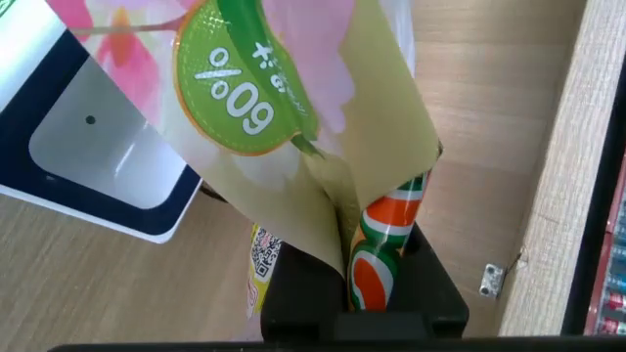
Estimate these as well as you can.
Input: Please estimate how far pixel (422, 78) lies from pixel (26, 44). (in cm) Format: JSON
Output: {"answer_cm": 33.3}
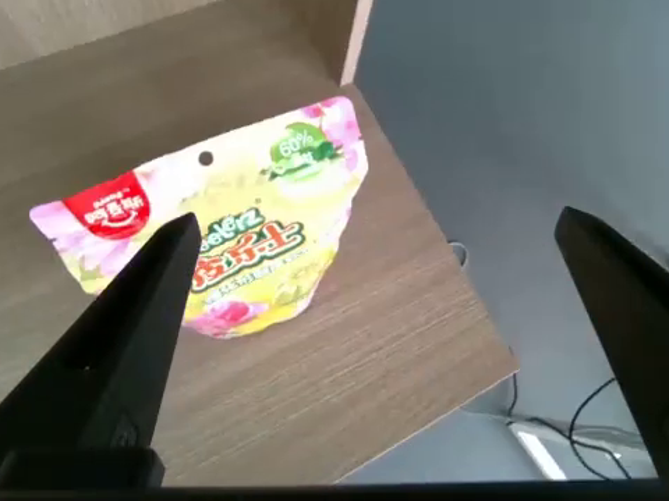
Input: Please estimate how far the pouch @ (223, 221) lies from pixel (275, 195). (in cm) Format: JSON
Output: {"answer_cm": 3.3}
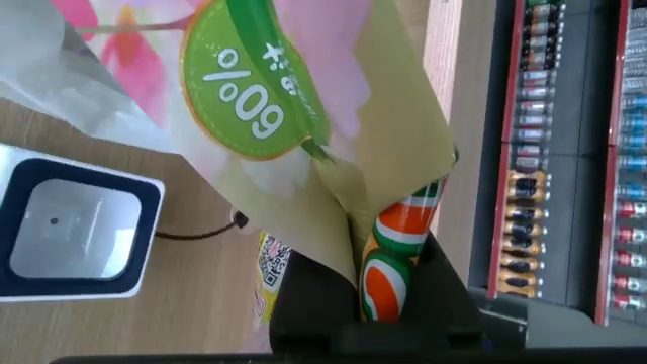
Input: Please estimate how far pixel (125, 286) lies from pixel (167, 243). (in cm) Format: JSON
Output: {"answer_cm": 9.2}
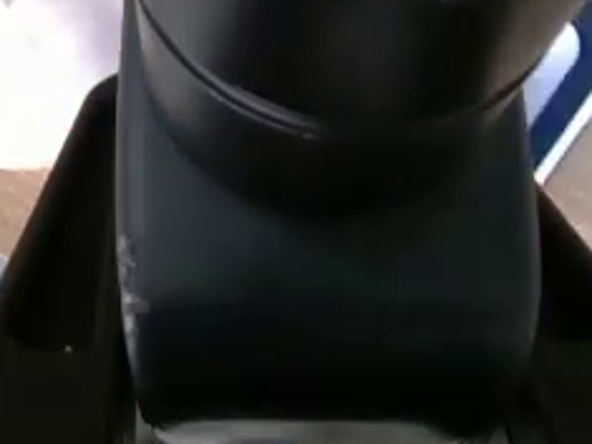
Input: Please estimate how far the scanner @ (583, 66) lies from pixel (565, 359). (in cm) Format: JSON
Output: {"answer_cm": 24.9}
